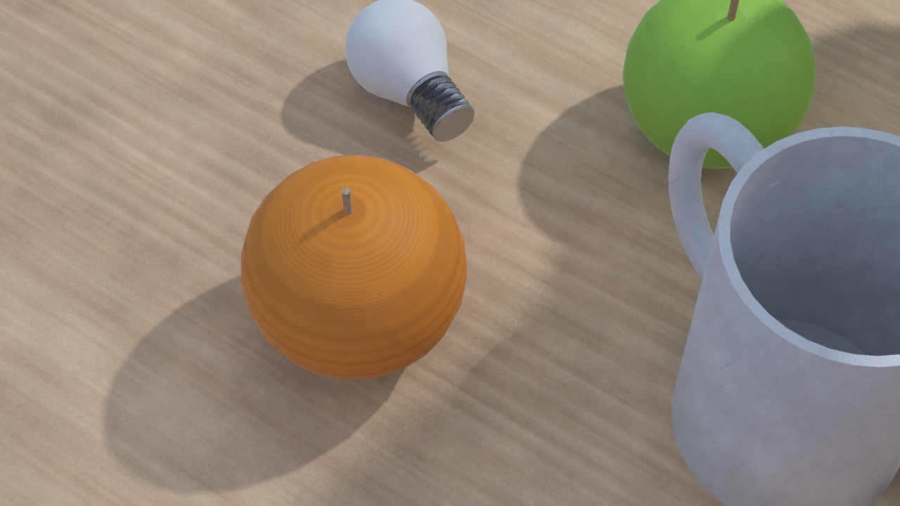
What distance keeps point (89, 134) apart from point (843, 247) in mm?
256

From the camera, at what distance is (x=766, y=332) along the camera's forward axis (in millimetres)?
394

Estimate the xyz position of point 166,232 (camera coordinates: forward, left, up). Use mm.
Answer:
(529, 94, 7)

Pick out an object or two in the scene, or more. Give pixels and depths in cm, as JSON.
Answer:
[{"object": "bulb", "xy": [408, 64], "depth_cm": 53.0}]

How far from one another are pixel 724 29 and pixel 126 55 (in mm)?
211

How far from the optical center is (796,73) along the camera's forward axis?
1.652 ft

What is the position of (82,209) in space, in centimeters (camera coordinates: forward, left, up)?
(53.4, 12.2, 1.5)

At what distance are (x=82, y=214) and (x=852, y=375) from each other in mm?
266

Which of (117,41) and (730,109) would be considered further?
(117,41)

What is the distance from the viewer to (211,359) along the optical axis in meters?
0.504

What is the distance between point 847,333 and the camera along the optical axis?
1.639ft

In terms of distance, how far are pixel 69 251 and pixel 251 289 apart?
0.289ft

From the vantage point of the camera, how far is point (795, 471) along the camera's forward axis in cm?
44.2

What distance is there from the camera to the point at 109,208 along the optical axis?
53.4 centimetres

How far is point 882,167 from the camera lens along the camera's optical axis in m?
0.430

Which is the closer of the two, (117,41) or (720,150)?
(720,150)

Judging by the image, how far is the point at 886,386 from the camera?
395mm

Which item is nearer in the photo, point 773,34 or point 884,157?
point 884,157
